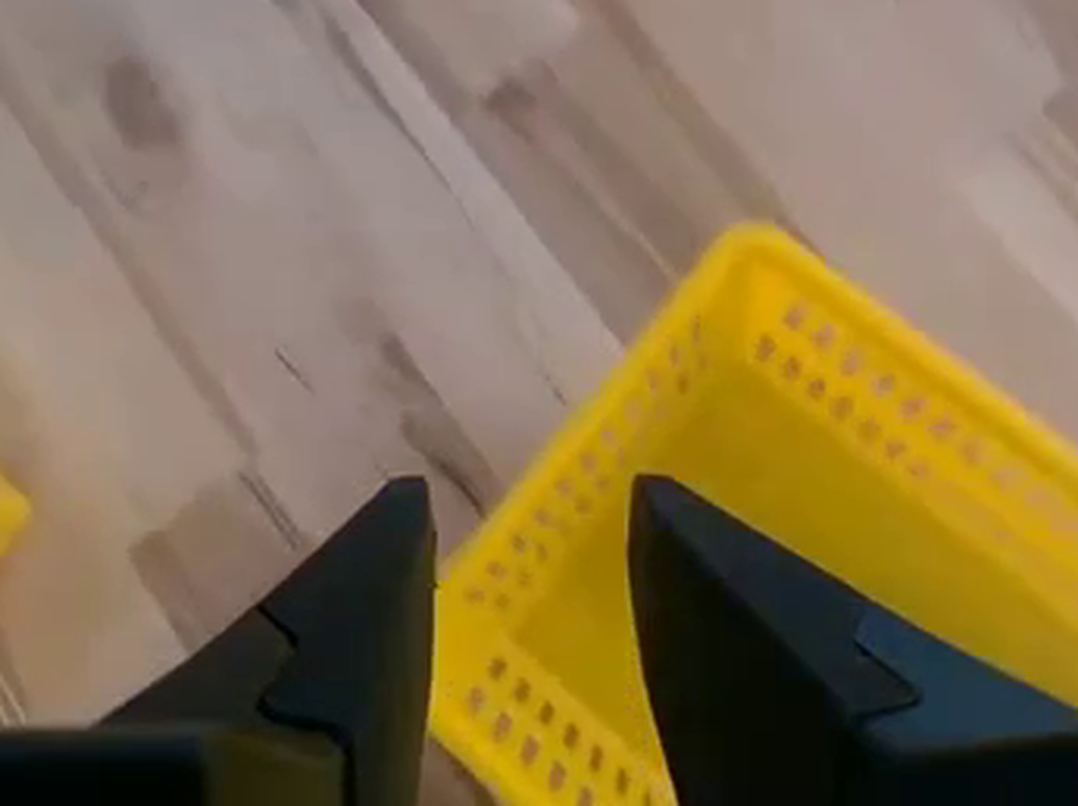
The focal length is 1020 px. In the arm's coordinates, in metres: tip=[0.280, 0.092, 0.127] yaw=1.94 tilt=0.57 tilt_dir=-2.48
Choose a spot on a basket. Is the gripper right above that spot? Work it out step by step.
Basket: pixel (782, 401)
Going straight down, the gripper lands at: (593, 529)
Gap right in the image ≈ 0.045 m
Gap up in the image ≈ 0.030 m
Image right, in the arm's axes = (cos(yaw), sin(yaw)) = (cos(1.94), sin(1.94)) = (-0.361, 0.933)
Image up, in the arm's axes = (-sin(yaw), cos(yaw)) = (-0.933, -0.361)
Move = gap right * image right + gap up * image up = 0.045 * (-0.361, 0.933) + 0.030 * (-0.933, -0.361) = (-0.044, 0.031) m
Goal = tip + move = (0.280, 0.092) + (-0.044, 0.031) = (0.236, 0.123) m
Distance to move = sqrt((-0.044)^2 + 0.031^2) = 0.054 m
Lined up (within 0.02 m)? 0.054 >= 0.02, so no
